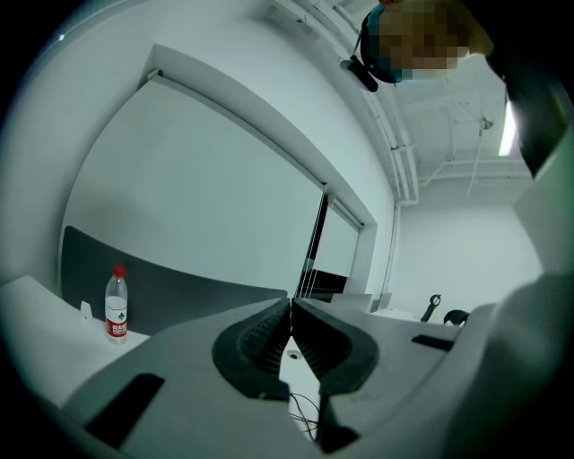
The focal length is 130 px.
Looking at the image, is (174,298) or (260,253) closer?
(174,298)

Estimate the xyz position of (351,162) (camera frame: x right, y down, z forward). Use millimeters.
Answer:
(493, -516, 924)

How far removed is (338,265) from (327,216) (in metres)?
0.477

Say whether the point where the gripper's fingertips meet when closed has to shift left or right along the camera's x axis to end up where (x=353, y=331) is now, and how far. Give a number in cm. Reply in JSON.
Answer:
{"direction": "right", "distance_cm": 2.5}

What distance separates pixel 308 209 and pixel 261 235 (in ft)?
1.171

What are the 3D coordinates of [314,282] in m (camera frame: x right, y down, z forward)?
(0.222, 0.438, 1.051)

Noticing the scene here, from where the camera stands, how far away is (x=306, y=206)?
32.81 inches

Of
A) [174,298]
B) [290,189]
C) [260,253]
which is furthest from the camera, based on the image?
[290,189]

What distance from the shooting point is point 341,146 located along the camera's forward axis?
838 millimetres

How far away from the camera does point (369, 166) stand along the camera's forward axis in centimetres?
118.1

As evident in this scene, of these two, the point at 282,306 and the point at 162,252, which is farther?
the point at 162,252

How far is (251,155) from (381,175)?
1690 millimetres

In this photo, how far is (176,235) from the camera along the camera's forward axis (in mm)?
430

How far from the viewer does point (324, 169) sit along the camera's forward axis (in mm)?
820

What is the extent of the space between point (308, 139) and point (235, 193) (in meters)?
0.469

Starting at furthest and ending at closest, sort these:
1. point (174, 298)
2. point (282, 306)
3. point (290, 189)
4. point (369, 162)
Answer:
point (369, 162), point (290, 189), point (174, 298), point (282, 306)

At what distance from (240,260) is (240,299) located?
209mm

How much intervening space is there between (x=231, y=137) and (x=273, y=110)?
0.236m

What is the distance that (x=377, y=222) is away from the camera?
4.227 ft

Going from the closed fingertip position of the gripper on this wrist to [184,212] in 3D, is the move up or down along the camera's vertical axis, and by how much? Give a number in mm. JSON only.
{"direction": "up", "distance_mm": 121}

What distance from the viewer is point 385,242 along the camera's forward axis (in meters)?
1.588

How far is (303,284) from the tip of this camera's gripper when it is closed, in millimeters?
895

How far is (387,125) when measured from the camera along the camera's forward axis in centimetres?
103.9

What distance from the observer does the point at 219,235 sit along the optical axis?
1.749ft

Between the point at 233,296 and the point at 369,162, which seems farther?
the point at 369,162

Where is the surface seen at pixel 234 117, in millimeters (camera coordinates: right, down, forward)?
(-262, -558, 536)

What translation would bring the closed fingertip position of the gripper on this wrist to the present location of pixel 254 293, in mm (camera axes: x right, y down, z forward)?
(-123, 172, 332)
